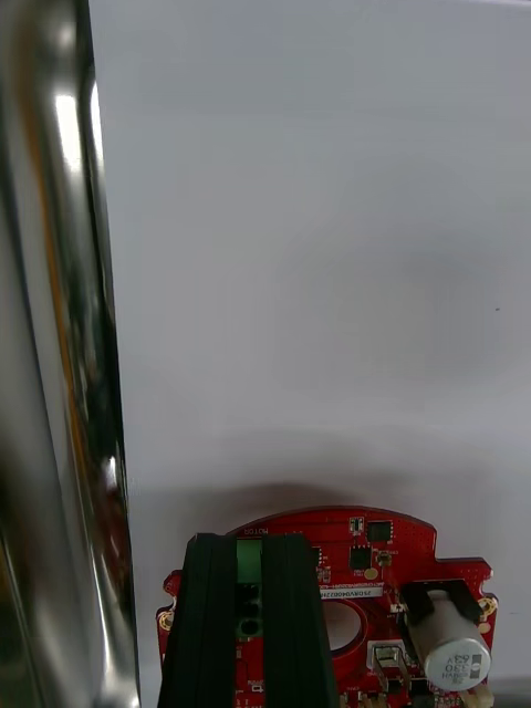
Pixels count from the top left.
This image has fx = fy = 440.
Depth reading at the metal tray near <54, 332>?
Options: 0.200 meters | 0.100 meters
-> 0.100 meters
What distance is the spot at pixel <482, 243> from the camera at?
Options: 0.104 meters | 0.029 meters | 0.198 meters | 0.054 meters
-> 0.104 meters
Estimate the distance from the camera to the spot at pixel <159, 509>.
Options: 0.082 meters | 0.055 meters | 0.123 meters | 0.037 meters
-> 0.123 meters
